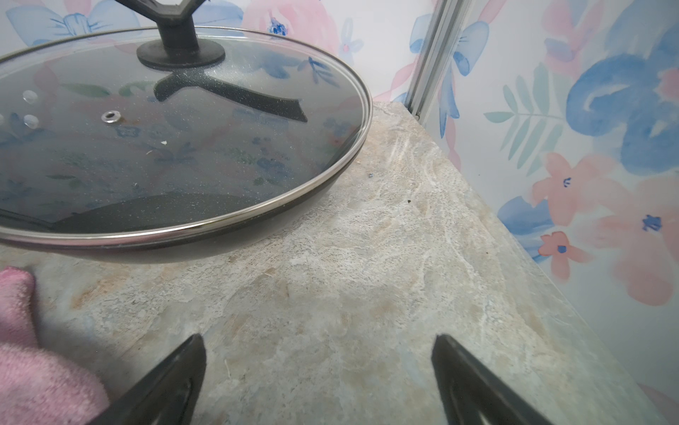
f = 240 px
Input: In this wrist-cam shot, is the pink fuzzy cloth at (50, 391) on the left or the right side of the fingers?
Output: left
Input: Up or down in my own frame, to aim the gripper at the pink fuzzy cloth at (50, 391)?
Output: down
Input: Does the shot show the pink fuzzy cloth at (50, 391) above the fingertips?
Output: no
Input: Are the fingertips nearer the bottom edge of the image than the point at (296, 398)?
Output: no
